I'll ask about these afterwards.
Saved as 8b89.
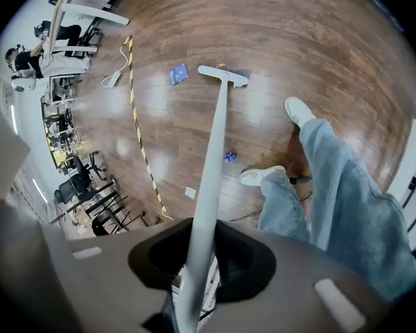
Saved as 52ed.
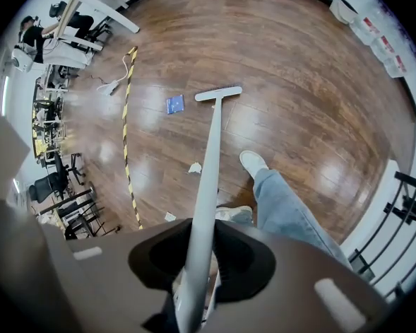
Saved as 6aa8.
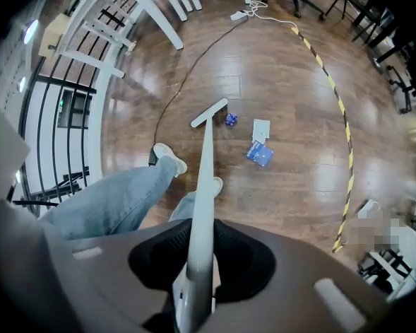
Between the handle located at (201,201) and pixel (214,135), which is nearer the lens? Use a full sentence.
Measured from the camera, the closer of pixel (214,135) and the handle located at (201,201) is the handle located at (201,201).
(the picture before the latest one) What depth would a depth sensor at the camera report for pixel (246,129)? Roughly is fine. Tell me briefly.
Looking through the camera, pixel (246,129) is about 0.53m away.
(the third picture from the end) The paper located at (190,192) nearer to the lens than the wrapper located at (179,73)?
Nope.
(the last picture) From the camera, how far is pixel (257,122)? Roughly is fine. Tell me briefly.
The z-distance from the camera to pixel (257,122) is 0.53m.
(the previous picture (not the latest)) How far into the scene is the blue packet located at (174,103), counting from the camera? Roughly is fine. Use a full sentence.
The z-distance from the camera to the blue packet located at (174,103) is 0.58m.
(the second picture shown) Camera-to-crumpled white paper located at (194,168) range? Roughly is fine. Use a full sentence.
The camera is separated from the crumpled white paper located at (194,168) by 0.66m.
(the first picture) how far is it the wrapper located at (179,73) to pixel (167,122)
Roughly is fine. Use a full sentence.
The 3D distance between the wrapper located at (179,73) and pixel (167,122) comes to 0.33m.
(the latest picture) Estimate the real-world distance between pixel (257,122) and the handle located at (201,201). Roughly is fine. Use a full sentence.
As the crow flies, pixel (257,122) to the handle located at (201,201) is 0.57m.
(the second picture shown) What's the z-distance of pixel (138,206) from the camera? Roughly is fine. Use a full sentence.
The distance between the camera and pixel (138,206) comes out to 0.91m.
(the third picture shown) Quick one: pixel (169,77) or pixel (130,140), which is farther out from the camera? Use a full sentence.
Of pixel (130,140) and pixel (169,77), the one farther from the camera is pixel (130,140).
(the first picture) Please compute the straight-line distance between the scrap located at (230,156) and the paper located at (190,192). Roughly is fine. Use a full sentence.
Taking depth into account, the scrap located at (230,156) and the paper located at (190,192) are 0.48m apart.
